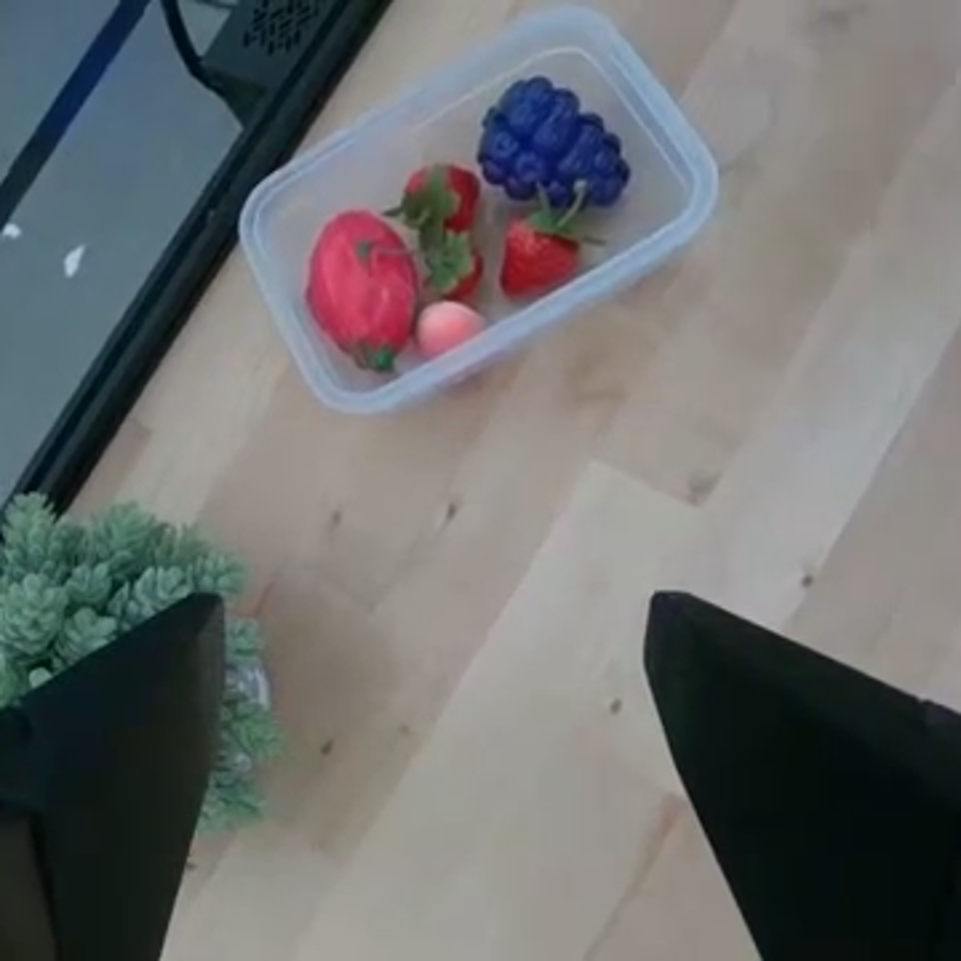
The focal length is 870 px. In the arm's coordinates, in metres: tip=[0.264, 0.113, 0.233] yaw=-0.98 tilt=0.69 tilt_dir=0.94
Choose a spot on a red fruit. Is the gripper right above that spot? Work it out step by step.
Red fruit: at (367, 281)
Going straight down, the gripper lands at: (566, 711)
Gap right in the image ≈ -0.064 m
Gap up in the image ≈ 0.168 m
Image right, in the arm's axes = (cos(yaw), sin(yaw)) = (cos(-0.98), sin(-0.98)) = (0.557, -0.830)
Image up, in the arm's axes = (-sin(yaw), cos(yaw)) = (0.830, 0.557)
Move = gap right × image right + gap up × image up = -0.064 × (0.557, -0.830) + 0.168 × (0.830, 0.557) = (0.104, 0.147) m
Target = tip + move = (0.264, 0.113) + (0.104, 0.147) = (0.368, 0.260) m
Distance to move = √(0.104² + 0.147²) = 0.180 m
Lined up (within 0.02 m)? 0.180 ≥ 0.02, so no
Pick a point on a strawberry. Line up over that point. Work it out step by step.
Strawberry: at (444, 188)
Going straight down, the gripper lands at: (566, 711)
Gap right in the image ≈ -0.033 m
Gap up in the image ≈ 0.215 m
Image right, in the arm's axes = (cos(yaw), sin(yaw)) = (cos(-0.98), sin(-0.98)) = (0.557, -0.830)
Image up, in the arm's axes = (-sin(yaw), cos(yaw)) = (0.830, 0.557)
Move = gap right × image right + gap up × image up = -0.033 × (0.557, -0.830) + 0.215 × (0.830, 0.557) = (0.160, 0.147) m
Target = tip + move = (0.264, 0.113) + (0.160, 0.147) = (0.424, 0.260) m
Distance to move = √(0.160² + 0.147²) = 0.217 m
Lined up to begin with (within 0.02 m)? 0.217 ≥ 0.02, so no
